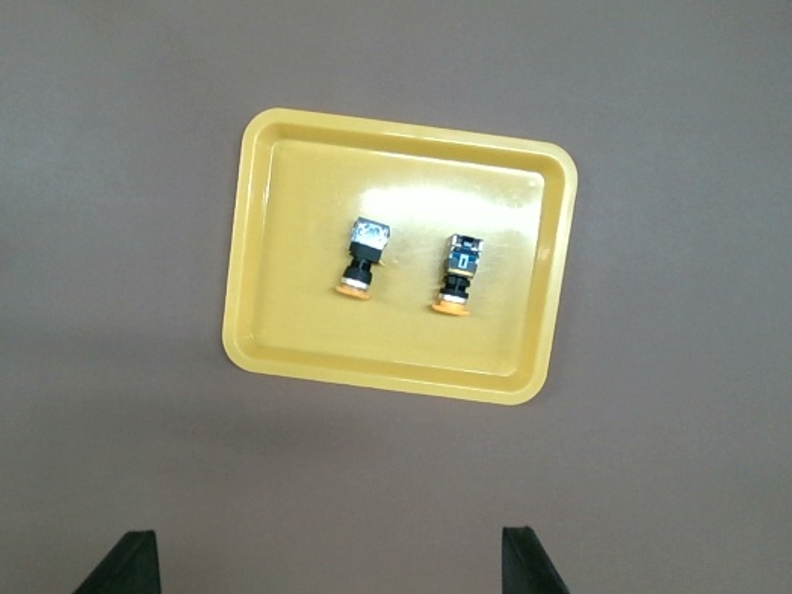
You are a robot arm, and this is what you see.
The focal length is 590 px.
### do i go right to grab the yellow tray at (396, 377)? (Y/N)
Y.

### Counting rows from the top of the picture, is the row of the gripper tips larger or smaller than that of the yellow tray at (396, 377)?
Larger.

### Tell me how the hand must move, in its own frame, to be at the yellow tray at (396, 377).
4.3 cm to the right, 4.4 cm down, 43.6 cm forward.

